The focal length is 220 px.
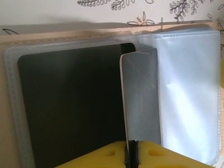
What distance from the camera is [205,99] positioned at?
14.6cm

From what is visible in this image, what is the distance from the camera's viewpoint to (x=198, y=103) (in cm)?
14.4

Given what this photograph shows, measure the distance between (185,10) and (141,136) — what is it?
0.289ft

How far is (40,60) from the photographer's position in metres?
0.091

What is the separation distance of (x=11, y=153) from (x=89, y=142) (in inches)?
1.32

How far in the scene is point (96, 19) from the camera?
0.106 m

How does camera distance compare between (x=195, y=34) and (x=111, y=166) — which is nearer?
(x=111, y=166)

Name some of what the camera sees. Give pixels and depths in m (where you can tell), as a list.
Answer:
- thin grey card (141, 99): 0.110 m
- clear sleeve (190, 94)

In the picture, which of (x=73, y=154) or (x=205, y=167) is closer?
(x=205, y=167)

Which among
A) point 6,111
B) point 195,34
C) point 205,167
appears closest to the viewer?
point 205,167

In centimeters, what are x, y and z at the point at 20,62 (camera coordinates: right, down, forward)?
(-3.6, -0.9, 8.7)

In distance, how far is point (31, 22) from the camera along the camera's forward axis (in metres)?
0.090

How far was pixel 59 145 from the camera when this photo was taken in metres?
0.100

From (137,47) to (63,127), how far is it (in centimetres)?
5.5

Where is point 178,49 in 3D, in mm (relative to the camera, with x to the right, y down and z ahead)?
(40, -21, 130)

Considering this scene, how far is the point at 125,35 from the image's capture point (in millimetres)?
115

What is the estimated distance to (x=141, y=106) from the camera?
0.110 metres

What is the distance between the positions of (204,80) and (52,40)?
100 millimetres
